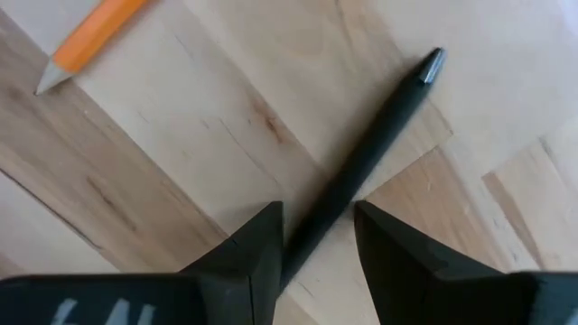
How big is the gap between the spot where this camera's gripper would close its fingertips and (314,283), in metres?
0.031

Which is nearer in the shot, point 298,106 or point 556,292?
point 556,292

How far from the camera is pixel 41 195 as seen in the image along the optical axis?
102mm

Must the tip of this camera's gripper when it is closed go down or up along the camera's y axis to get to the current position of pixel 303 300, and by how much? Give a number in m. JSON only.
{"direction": "down", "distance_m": 0.038}

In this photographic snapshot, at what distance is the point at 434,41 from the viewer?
3.58 inches

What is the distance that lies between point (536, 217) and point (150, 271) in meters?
0.151

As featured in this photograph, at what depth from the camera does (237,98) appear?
9.3 centimetres

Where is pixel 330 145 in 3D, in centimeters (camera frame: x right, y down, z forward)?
(1.2, -0.6, 10.0)

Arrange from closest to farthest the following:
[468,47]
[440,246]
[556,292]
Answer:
1. [556,292]
2. [440,246]
3. [468,47]

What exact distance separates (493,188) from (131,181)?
0.131m

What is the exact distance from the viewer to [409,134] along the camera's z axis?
100mm

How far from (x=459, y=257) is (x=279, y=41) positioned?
2.97 inches

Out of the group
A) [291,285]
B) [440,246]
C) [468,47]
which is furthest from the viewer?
[291,285]

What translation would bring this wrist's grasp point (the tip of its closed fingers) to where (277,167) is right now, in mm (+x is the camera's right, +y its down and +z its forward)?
(-16, -17, -8)

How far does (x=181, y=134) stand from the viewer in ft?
0.314

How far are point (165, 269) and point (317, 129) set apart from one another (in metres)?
0.079

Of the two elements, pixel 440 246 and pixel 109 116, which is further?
pixel 109 116

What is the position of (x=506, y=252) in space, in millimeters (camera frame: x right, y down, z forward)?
(86, 36, 116)

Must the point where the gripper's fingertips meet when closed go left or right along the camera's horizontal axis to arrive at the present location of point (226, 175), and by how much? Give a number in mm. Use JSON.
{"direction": "left", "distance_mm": 34}

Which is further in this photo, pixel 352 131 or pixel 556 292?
pixel 352 131

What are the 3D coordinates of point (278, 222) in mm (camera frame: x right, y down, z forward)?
(-4, 18, 87)

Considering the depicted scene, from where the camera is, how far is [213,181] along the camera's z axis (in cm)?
10.2

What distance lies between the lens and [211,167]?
3.94 inches

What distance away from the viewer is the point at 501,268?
119 mm

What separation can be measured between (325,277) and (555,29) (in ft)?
0.377

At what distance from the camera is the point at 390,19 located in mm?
88
